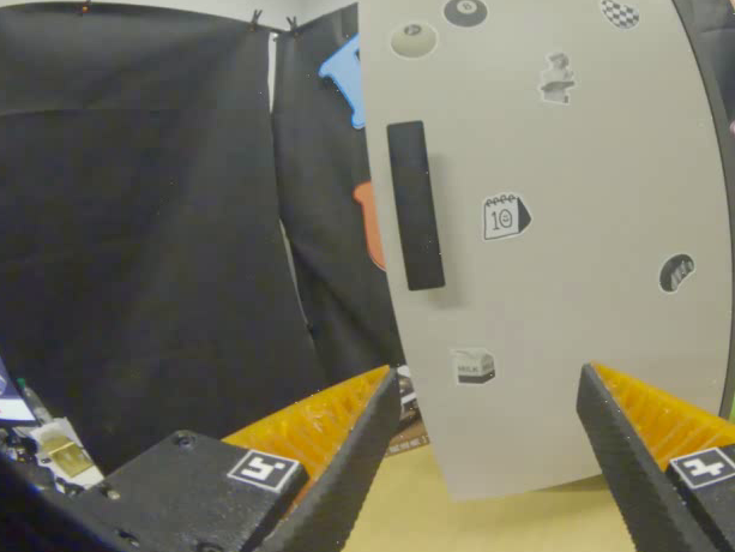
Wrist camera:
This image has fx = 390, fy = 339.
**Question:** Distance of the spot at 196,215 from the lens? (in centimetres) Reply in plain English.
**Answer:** Looks like 92.6 centimetres.

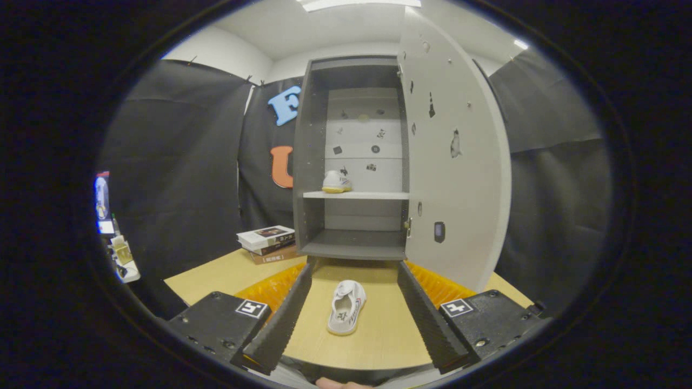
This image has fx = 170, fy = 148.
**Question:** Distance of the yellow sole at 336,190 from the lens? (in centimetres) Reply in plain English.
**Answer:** Looks like 53.3 centimetres.

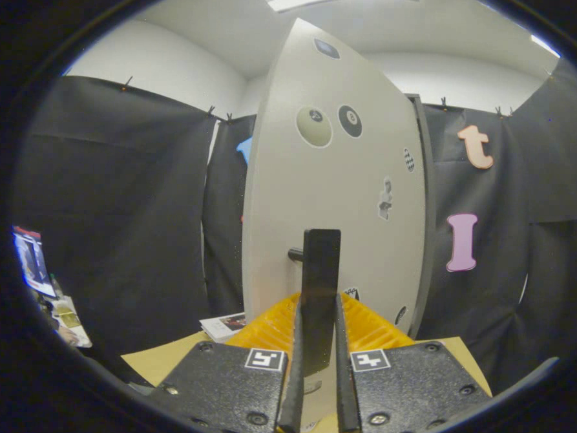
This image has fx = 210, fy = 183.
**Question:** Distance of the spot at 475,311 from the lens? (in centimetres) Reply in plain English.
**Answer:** Looks like 58.0 centimetres.

